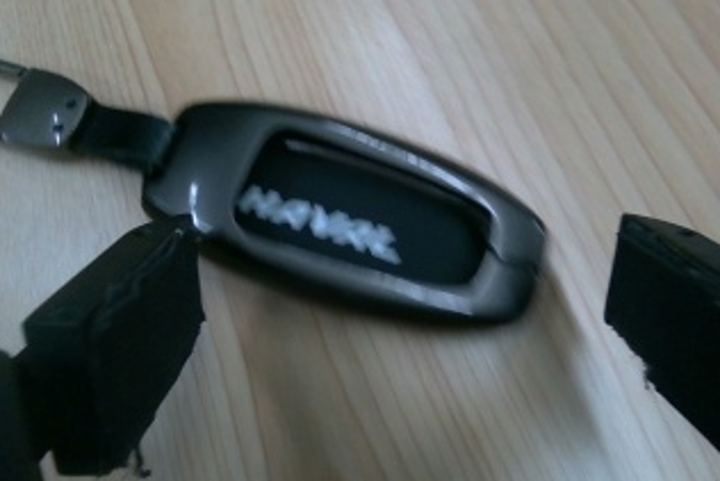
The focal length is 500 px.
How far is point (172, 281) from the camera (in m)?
0.079
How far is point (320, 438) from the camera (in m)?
0.109
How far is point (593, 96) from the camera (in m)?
0.131
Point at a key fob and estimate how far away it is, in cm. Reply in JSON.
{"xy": [345, 213], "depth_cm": 11.8}
